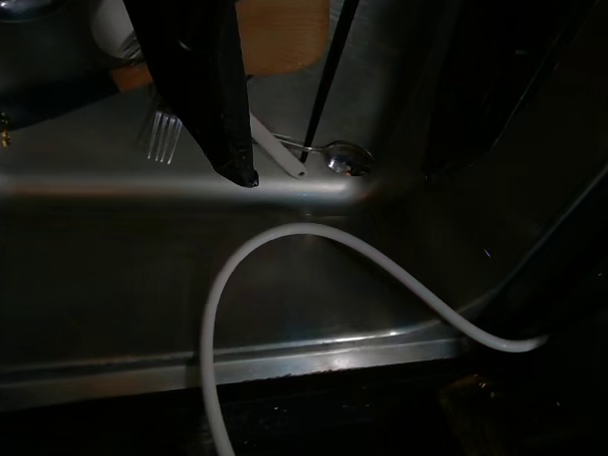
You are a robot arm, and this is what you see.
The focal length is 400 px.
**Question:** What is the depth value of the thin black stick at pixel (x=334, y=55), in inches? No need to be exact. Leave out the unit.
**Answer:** 15

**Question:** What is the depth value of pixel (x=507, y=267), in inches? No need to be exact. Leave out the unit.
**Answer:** 13

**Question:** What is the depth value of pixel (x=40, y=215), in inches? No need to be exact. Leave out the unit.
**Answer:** 14

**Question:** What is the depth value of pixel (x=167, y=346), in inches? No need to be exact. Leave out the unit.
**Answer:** 12

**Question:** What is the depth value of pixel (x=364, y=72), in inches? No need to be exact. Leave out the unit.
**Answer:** 15

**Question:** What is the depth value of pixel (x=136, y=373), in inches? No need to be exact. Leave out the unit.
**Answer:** 12

